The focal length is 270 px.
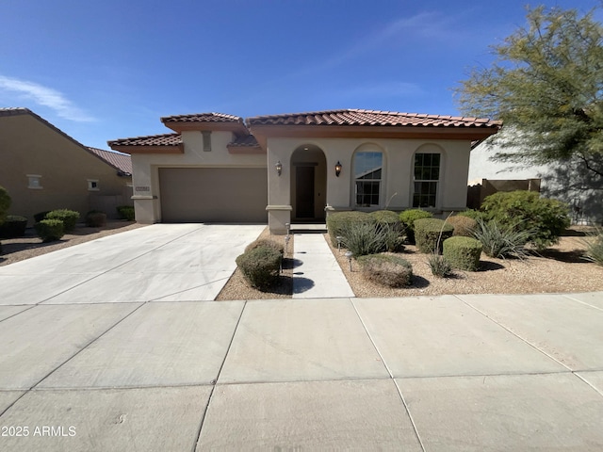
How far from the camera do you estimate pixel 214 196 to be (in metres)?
13.9

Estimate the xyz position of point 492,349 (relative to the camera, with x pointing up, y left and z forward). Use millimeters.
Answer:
(-1380, -2126, 3025)

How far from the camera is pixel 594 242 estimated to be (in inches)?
255

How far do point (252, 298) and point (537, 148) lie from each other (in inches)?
531

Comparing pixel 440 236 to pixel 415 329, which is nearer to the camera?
pixel 415 329

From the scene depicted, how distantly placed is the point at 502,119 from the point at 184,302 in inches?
537

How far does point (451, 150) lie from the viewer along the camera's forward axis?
387 inches

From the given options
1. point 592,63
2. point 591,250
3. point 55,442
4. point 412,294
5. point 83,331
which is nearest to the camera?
point 55,442

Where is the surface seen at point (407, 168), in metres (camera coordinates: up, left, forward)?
(2.12, -3.88, 9.95)

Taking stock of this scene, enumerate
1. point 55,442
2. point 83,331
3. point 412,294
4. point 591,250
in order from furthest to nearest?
1. point 591,250
2. point 412,294
3. point 83,331
4. point 55,442

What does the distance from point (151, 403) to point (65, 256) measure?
7.21 metres

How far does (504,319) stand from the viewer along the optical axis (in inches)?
147

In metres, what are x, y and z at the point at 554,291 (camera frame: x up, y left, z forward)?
(-1.14, -4.42, 4.75)

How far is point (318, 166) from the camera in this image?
43.3ft

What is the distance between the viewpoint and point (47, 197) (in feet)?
47.2

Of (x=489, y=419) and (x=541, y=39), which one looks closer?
(x=489, y=419)

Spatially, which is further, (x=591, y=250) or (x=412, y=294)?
(x=591, y=250)

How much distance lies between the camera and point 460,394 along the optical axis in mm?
2375

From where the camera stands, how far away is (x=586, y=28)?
9.48 metres

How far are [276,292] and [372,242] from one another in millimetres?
2919

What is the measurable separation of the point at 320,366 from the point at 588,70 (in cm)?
1323

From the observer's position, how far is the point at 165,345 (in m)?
3.13

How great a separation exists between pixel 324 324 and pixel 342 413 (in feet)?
4.83
